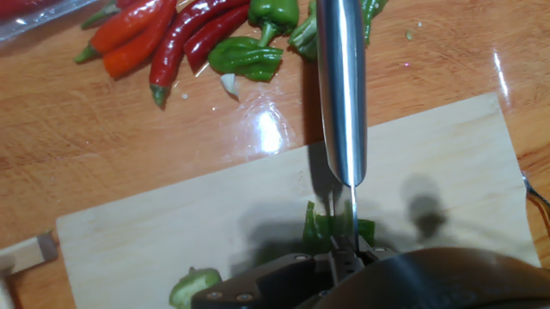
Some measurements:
The estimated depth of the spot at (147, 166) from the camera is 29.5 cm.
The z-distance from the camera to the spot at (78, 196) is 29.2 cm.
In camera coordinates, the spot at (51, 96) has a depth of 29.6 cm.
In this image, the depth of the spot at (265, 196) is roughly 28.1 cm.
The camera is separated from the spot at (528, 160) by 30.5 cm.
